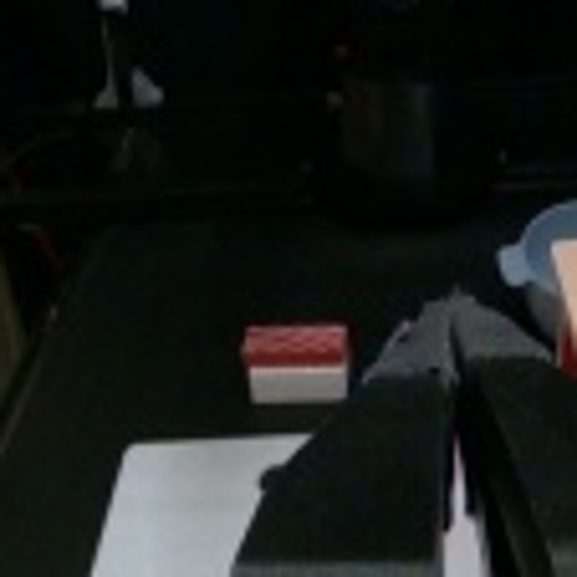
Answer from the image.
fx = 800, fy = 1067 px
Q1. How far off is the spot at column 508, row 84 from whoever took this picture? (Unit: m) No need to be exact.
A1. 0.94 m, roughly.

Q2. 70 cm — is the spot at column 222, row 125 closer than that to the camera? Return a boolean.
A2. False

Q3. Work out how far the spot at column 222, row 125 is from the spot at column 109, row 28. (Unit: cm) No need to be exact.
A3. Looks like 15 cm.

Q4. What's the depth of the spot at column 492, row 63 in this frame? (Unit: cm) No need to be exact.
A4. Around 96 cm.

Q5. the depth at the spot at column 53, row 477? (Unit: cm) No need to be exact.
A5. The depth is 57 cm.

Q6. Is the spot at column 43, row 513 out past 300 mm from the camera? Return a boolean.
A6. True

